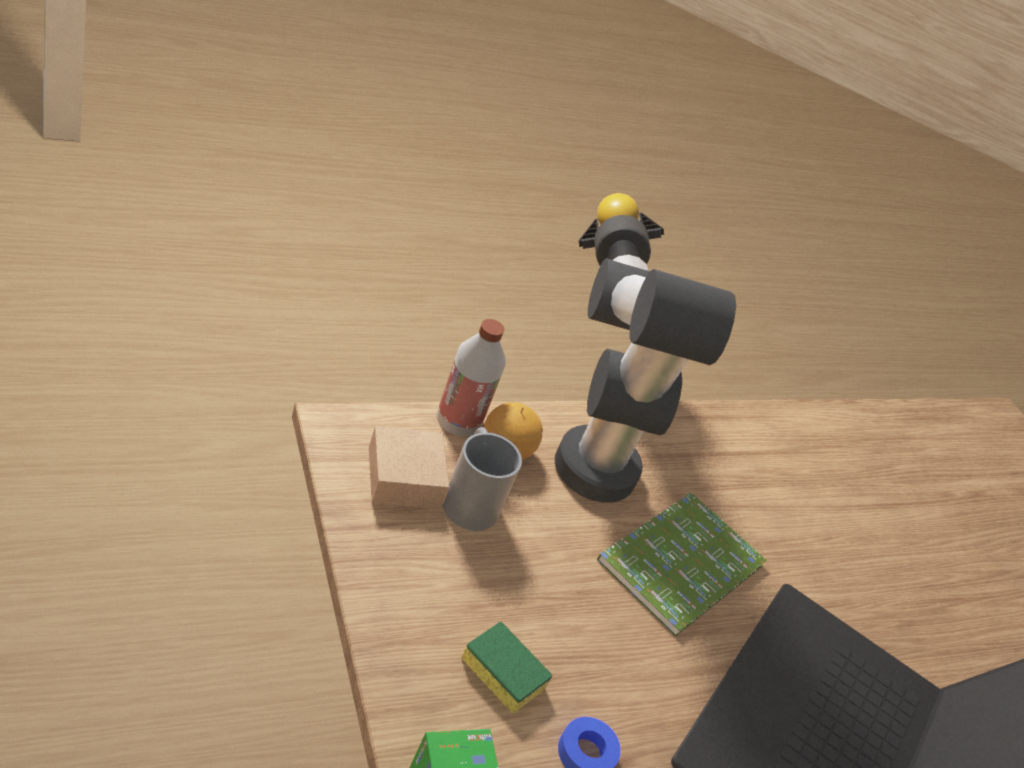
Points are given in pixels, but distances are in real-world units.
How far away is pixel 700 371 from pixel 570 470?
137.1cm

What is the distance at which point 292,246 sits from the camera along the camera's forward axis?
2655 mm

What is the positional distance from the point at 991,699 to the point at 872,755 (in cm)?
15.0

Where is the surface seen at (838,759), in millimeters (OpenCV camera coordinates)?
(369, 424, 1265)

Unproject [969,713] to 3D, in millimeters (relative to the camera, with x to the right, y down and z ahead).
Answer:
(527, 380, 1290)

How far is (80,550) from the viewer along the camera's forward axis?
1.891 m

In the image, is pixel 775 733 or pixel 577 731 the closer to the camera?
pixel 577 731

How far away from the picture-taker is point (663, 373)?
1.320 m

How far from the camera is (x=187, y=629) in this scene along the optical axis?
1842 millimetres

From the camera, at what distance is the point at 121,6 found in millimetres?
3231

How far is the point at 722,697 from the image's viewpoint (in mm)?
1282

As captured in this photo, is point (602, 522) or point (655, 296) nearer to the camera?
point (655, 296)

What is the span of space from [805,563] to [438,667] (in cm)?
55.5

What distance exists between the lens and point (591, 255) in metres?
2.998

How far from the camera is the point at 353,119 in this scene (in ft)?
10.333

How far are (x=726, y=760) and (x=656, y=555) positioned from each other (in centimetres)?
27.8
